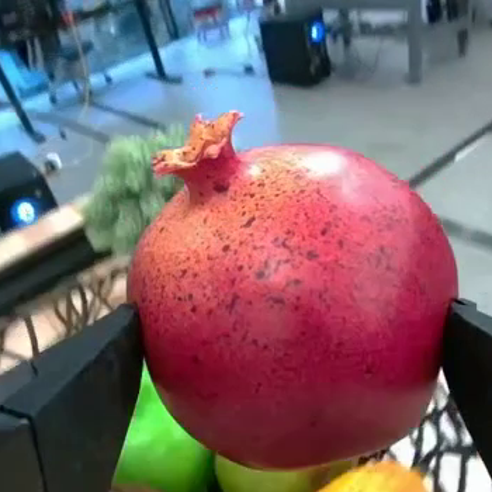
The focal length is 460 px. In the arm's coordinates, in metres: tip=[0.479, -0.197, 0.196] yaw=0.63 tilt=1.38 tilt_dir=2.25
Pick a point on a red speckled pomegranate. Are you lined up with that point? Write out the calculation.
Red speckled pomegranate: pixel (293, 274)
Where the gripper would land if lowered straight down: (303, 328)
Offset right in the picture ~ 0.002 m
Offset up in the picture ~ -0.013 m (measured parallel to the ground, though from here the point appears above the landing spot)
Picture right, in the arm's axes = (cos(yaw), sin(yaw)) = (cos(0.63), sin(0.63)) = (0.808, 0.589)
Picture up, in the arm's axes = (-sin(yaw), cos(yaw)) = (-0.589, 0.808)
Move = offset right * picture right + offset up * picture up = 0.002 * (0.808, 0.589) + (-0.013) * (-0.589, 0.808) = (0.009, -0.009) m
Target = tip + move = (0.479, -0.197) + (0.009, -0.009) = (0.488, -0.206) m
Length of the move = sqrt(0.009**2 + (-0.009)**2) = 0.013 m
Lined up (within 0.02 m)? 0.013 < 0.02, so yes
